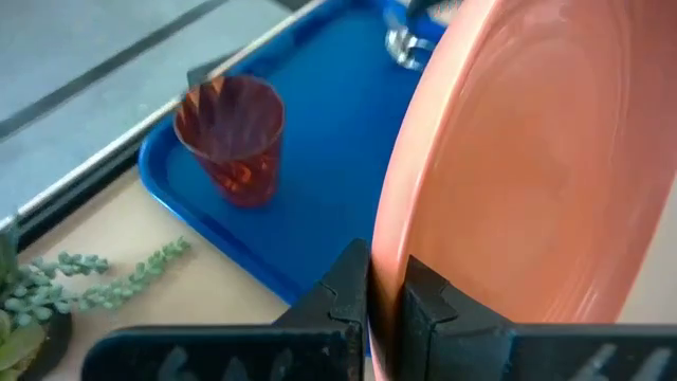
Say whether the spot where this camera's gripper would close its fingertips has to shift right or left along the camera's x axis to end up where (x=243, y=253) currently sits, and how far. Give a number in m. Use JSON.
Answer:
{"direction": "left", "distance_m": 0.108}

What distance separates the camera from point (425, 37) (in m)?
0.53

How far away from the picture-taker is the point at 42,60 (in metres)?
1.61

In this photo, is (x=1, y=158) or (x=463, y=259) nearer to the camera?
(x=463, y=259)

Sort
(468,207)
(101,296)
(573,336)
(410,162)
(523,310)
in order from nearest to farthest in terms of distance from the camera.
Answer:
(573,336) → (410,162) → (468,207) → (523,310) → (101,296)

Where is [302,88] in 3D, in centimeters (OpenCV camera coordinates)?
(-5.7, -15.0, 48.6)

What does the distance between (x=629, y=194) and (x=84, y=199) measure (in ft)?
1.52

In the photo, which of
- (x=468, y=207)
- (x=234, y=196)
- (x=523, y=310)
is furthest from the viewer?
(x=234, y=196)

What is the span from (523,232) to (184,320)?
0.30 m

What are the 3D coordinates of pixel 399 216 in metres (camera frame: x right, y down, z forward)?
(0.013, 0.005, 0.078)

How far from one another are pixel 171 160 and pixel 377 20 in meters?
0.41

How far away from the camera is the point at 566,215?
162mm

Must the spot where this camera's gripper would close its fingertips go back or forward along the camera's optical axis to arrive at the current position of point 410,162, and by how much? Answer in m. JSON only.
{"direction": "back", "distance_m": 0.032}

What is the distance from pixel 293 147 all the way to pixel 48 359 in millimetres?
305

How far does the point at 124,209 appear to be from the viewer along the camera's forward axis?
1.204ft

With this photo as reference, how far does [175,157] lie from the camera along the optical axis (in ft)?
1.29

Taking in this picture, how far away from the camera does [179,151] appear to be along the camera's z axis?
400mm

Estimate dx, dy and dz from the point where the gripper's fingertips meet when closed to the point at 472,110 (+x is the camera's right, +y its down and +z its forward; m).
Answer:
(0.032, -0.046, 0.001)

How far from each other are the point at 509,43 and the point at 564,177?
75 mm

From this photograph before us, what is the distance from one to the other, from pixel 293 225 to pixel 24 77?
74.70 inches

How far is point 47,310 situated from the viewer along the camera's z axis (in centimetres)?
25.0

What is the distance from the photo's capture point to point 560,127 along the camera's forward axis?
0.14 m

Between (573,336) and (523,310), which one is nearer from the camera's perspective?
(573,336)

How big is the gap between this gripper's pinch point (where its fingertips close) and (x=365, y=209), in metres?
0.30

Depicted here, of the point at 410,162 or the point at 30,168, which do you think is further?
the point at 30,168

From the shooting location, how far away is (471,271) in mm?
134

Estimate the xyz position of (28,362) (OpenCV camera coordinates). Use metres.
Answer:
(-0.217, 0.116, 0.236)
